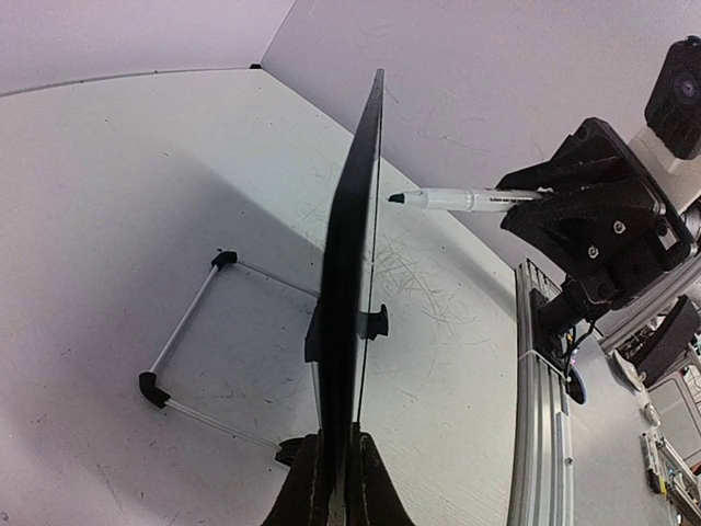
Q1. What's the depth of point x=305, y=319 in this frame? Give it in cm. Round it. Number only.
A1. 33

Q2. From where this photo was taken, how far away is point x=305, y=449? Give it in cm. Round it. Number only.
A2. 8

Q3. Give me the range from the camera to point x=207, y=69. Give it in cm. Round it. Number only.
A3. 63

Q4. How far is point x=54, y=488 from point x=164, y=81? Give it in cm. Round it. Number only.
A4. 55

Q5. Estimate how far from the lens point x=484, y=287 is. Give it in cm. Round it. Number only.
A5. 59

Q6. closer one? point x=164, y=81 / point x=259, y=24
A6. point x=164, y=81

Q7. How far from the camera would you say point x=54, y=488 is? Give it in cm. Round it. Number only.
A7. 13

